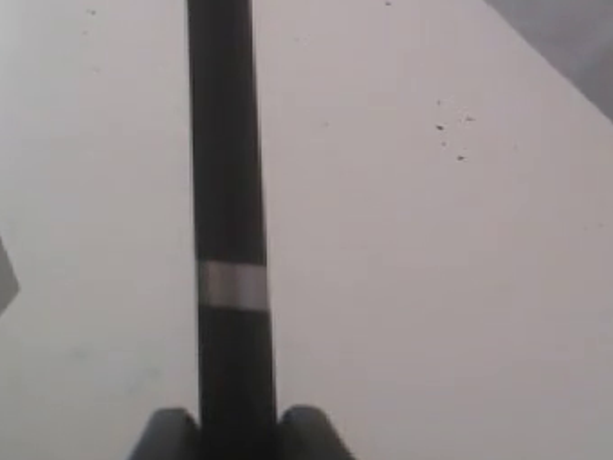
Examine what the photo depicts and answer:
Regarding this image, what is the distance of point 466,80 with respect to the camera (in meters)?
0.440

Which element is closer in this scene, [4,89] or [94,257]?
[94,257]

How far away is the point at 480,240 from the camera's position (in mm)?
370

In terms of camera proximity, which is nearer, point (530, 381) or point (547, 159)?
point (530, 381)

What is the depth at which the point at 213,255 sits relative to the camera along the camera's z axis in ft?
0.373

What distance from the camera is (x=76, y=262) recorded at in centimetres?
34.1

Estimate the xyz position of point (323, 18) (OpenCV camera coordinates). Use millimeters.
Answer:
(8, -109, 464)

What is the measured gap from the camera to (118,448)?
0.956 ft

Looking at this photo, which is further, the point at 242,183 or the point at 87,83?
the point at 87,83

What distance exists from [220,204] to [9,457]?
206mm

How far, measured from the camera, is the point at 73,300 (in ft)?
1.080

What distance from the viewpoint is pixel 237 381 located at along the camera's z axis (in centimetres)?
10.9

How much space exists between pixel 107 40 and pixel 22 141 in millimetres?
81

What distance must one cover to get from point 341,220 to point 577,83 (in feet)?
1.000

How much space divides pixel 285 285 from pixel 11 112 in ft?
0.507

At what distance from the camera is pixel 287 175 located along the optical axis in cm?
38.5

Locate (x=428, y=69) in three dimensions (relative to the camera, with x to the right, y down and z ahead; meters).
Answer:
(0.059, -0.078, 0.444)

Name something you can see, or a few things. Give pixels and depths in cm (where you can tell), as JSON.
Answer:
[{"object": "handle", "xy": [220, 116], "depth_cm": 11.9}, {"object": "pale band", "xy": [233, 285]}]
